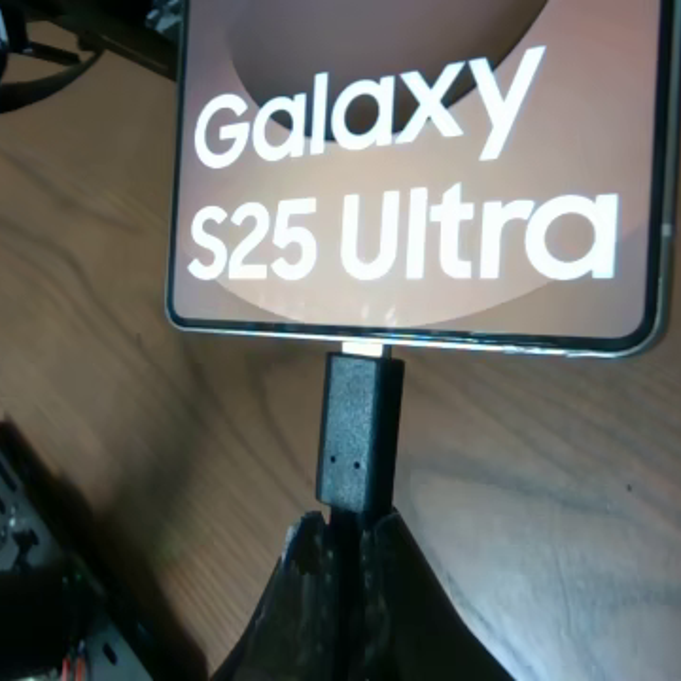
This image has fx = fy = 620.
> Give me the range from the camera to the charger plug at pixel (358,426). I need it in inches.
Its depth is about 3.6 inches.
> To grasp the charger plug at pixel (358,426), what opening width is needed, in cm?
Roughly 1.2 centimetres.
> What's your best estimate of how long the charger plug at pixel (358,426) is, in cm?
2.3 centimetres.
